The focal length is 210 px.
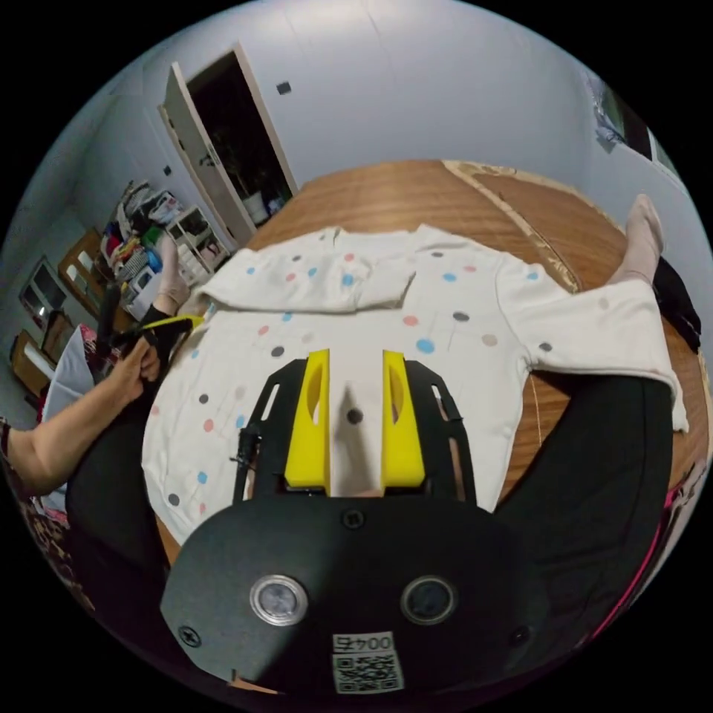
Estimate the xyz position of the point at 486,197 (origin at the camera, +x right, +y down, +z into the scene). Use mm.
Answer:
(448, -582, 516)

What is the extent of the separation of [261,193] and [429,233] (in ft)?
12.395

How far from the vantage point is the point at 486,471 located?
17.9 cm

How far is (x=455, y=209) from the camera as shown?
478mm

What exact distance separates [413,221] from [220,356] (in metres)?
0.561

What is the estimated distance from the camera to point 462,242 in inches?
14.09

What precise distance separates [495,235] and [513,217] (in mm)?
183

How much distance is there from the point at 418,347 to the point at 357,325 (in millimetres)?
100

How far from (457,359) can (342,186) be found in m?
1.081

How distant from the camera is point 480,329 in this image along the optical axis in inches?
10.30

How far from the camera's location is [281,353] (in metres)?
0.321

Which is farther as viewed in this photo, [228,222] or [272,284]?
[228,222]

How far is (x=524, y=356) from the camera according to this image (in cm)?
21.6

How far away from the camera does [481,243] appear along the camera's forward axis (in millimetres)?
369

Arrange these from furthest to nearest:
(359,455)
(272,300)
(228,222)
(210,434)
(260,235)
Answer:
(228,222), (260,235), (272,300), (210,434), (359,455)

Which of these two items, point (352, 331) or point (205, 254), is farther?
point (205, 254)

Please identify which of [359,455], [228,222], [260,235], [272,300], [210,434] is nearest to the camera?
[359,455]

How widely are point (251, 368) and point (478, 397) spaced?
0.337m

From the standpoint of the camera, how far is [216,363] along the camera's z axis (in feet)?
1.145

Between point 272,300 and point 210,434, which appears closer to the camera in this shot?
point 210,434

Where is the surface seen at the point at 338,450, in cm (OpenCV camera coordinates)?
(-2.4, 10.2, 22.8)

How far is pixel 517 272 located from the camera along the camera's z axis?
285 mm

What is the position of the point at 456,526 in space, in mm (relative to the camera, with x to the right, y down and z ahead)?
(26, 44, 42)
